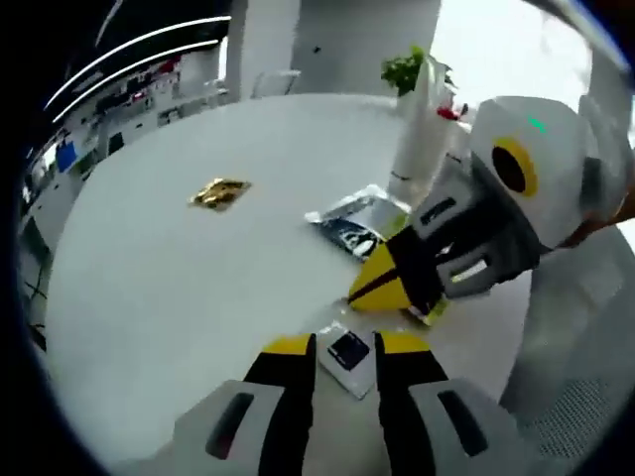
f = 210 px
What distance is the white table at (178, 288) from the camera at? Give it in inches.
5.7in

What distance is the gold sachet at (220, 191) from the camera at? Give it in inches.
9.6in

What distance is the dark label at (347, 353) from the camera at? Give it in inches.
5.2in

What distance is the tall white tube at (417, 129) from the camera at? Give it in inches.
7.7in

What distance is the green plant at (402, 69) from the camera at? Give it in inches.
26.4in

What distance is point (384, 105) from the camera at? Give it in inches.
36.1in

